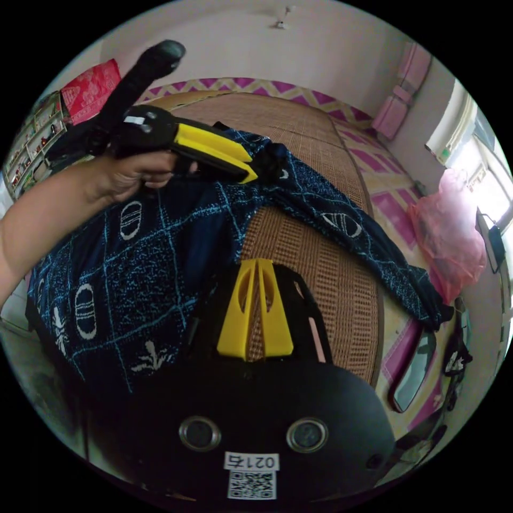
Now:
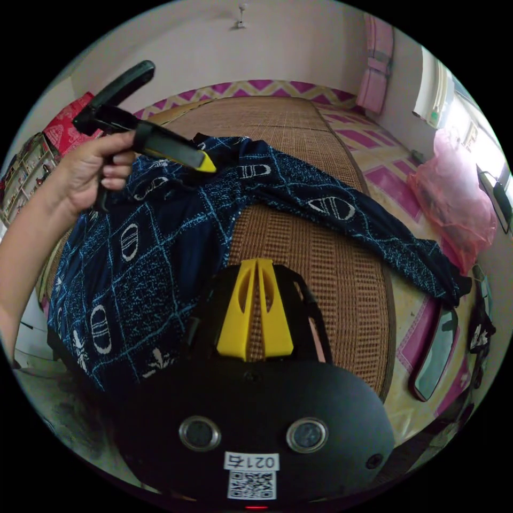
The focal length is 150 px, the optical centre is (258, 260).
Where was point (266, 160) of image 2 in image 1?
[285, 165]
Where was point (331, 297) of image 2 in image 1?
[332, 307]
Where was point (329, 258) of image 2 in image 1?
[334, 271]
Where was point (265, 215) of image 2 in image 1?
[279, 219]
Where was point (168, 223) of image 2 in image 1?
[177, 207]
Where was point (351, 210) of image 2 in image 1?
[358, 229]
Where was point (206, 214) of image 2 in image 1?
[220, 206]
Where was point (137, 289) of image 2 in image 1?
[133, 273]
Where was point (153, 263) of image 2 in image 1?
[155, 247]
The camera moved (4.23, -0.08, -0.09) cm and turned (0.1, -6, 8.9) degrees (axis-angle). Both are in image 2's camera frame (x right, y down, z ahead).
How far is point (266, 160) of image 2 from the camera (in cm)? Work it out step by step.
Same point in image 1: (285, 165)
Lens distortion: too large to triangulate
Estimated depth ≈ 33.2 cm
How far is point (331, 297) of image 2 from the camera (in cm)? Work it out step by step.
Same point in image 1: (332, 307)
Lens distortion: too large to triangulate
Estimated depth ≈ 20.5 cm
